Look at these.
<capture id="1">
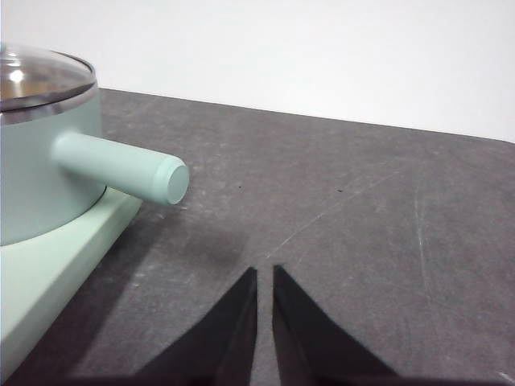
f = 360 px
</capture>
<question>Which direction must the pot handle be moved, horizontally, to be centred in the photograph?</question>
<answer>Right.</answer>
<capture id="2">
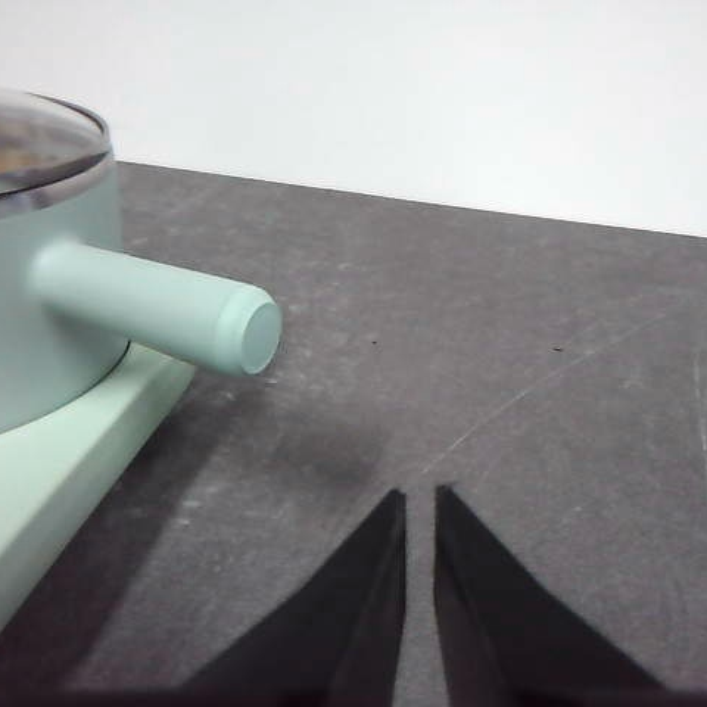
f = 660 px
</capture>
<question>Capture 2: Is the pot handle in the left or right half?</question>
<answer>Left.</answer>
